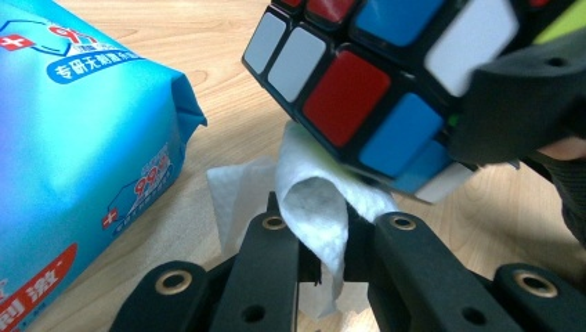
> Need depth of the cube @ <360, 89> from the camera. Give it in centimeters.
about 4.6 centimeters
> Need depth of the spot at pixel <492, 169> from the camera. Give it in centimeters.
about 31.6 centimeters
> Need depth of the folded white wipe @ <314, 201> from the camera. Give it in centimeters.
about 9.9 centimeters
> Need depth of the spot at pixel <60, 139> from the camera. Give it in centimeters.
about 7.7 centimeters
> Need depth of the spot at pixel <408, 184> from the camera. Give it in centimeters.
about 6.3 centimeters
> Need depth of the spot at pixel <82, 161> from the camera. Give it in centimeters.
about 8.1 centimeters
